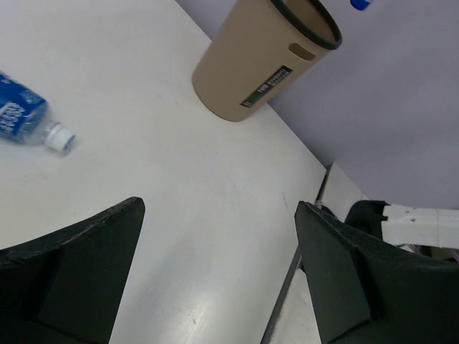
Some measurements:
So if the blue label @ (21, 104) were to go to where the bin @ (270, 41) is, what's that move in the camera's left/right, up/down and forward/back? I need it in mm.

Right 299 mm, up 136 mm, forward 139 mm

is the bottle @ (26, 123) on the left or right of the robot's hand in this shot?

Left

Answer up or down. In the frame, which way is the bottle from the bin @ (270, 41)?

Down

